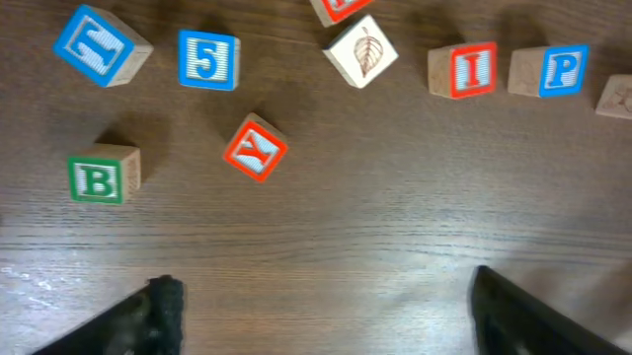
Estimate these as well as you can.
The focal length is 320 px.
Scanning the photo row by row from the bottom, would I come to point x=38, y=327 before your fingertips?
yes
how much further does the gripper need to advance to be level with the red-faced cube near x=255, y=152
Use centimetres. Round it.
12
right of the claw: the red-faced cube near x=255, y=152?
no
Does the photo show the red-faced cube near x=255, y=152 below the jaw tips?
no
